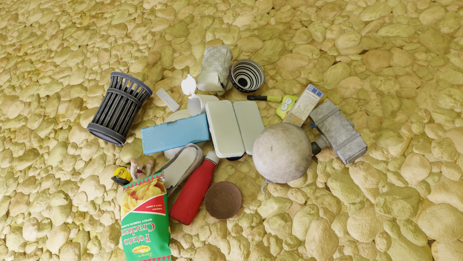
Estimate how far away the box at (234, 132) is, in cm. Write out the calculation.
Edge pixels: (208, 126), (264, 126)
Actual size: about 17.8 cm
Apparent size = 264 - 208 = 56 px
Focal length: about 330 px
Distance = focal length * actual size / apparent size = 330 * 17.8 / 56 = 104.9 cm
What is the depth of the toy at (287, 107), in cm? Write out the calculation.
Edge pixels: (295, 96), (280, 117)
Actual size: about 8.5 cm
Apparent size = sqrt((295 - 280)^2 + (117 - 96)^2) = 26 px
Distance = focal length * actual size / apparent size = 330 * 8.5 / 26 = 107.9 cm
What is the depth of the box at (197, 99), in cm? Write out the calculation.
Edge pixels: (188, 74), (218, 100)
Actual size: about 13.7 cm
Apparent size = sqrt((218 - 188)^2 + (100 - 74)^2) = 40 px
Distance = focal length * actual size / apparent size = 330 * 13.7 / 40 = 113.0 cm
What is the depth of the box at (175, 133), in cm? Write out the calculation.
Edge pixels: (142, 141), (208, 126)
Actual size: about 22.5 cm
Apparent size = sqrt((208 - 142)^2 + (141 - 126)^2) = 68 px
Distance = focal length * actual size / apparent size = 330 * 22.5 / 68 = 109.2 cm
